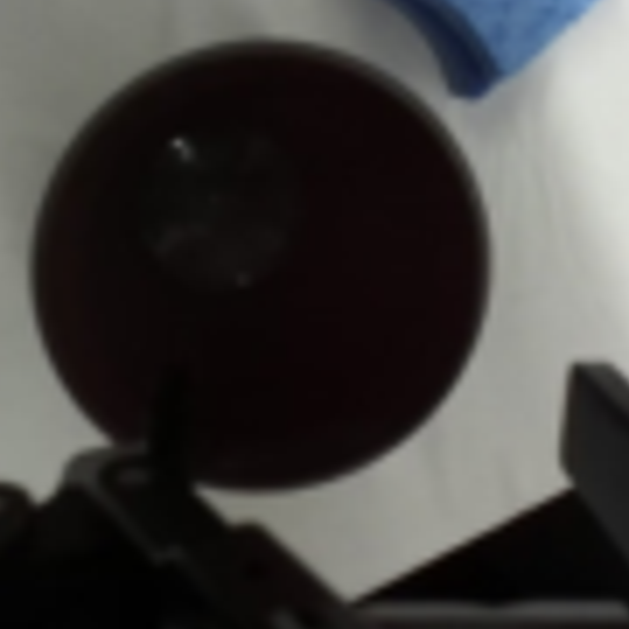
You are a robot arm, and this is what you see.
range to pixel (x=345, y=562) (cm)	33.1
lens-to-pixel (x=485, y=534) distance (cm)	34.6
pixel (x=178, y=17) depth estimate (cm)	27.4
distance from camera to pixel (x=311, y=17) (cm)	28.3
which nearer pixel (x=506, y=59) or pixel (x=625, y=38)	pixel (x=506, y=59)
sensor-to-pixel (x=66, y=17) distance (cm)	26.7
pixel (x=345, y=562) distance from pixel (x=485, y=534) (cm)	5.8
